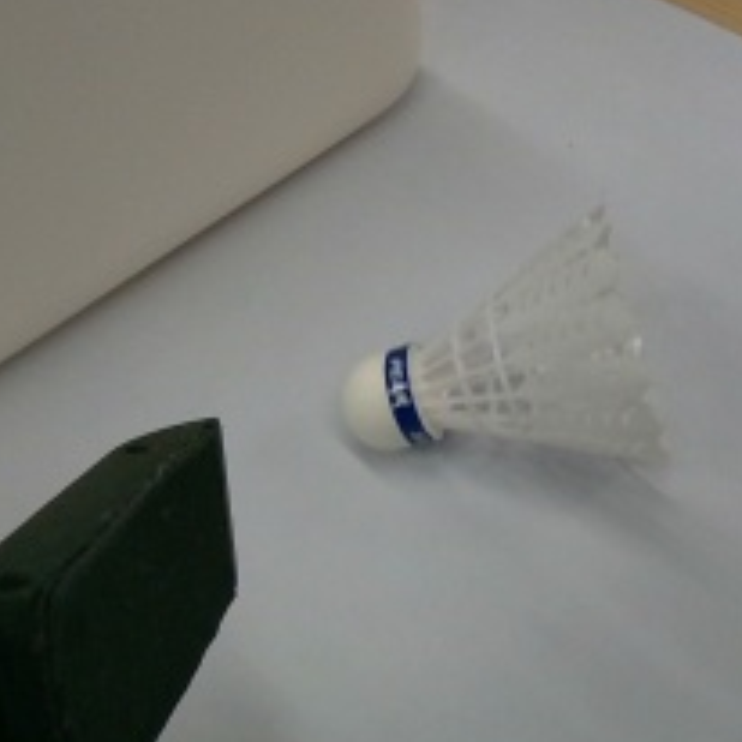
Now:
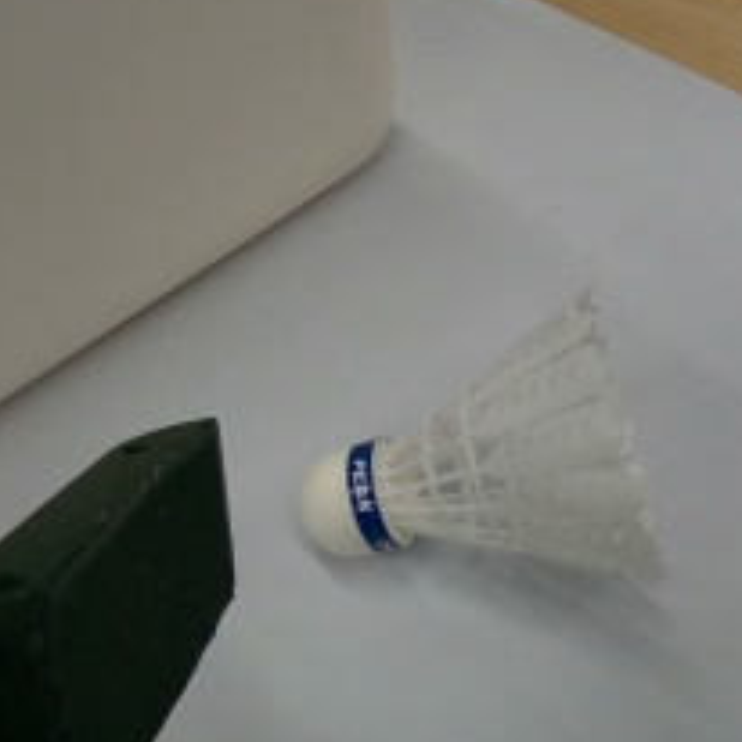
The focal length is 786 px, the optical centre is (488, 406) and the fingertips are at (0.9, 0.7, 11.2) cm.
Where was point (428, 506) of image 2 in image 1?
[458, 400]
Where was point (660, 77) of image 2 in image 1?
[672, 24]
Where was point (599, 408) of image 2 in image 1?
[612, 301]
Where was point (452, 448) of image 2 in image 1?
[478, 346]
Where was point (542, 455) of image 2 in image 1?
[560, 345]
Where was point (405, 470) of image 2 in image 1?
[437, 367]
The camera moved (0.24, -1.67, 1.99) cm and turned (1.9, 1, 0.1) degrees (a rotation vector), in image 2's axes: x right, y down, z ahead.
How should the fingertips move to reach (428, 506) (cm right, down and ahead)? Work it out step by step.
In image 1: (458, 400)
Lens distortion: small
Corrected for the turn = (458, 400) rotated by (-1.9, -1, -0.1) degrees = (444, 426)
Shift in y = 426 - 506 = -80 px
Pixels from centre = 426 - 406 = 20 px
Depth = (focal length · move down - pixels from centre · move ahead) / shift = (786 · (-1.67) - 20 · 1.99) / (-80) = (-1312.62 - 39.8) / (-80) = -1352.42 / (-80) = 16.9 cm
Right of the camera = (x - centre x) · depth / focal length = (428 - 488) · 16.9 / 786 = -1.3 cm
Down from the camera = (y - centre y) · depth / focal length = (506 - 406) · 16.9 / 786 = 2.2 cm
Offset = (right, down, depth) - fingertips = (-1.3, 2.2, 16.9) - (0.9, 0.7, 11.2) = (-2.2, 1.5, 5.7) cm
Between the fingers? no
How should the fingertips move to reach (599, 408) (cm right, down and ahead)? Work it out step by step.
In image 1: (612, 301)
Lens distortion: small
Corrected for the turn = (612, 301) rotated by (-1.9, -1, -0.1) degrees = (597, 327)
Shift in y = 327 - 408 = -81 px
Pixels from centre = 327 - 406 = -79 px
Depth = (focal length · move down - pixels from centre · move ahead) / shift = (786 · (-1.67) - (-79) · 1.99) / (-81) = (-1312.62 - (-157.21)) / (-81) = -1155.41 / (-81) = 14.3 cm
Right of the camera = (x - centre x) · depth / focal length = (599 - 488) · 14.3 / 786 = 2.0 cm
Down from the camera = (y - centre y) · depth / focal length = (408 - 406) · 14.3 / 786 = 0.0 cm
Offset = (right, down, depth) - fingertips = (2.0, 0.0, 14.3) - (0.9, 0.7, 11.2) = (1.1, -0.7, 3.1) cm
Between the fingers? no
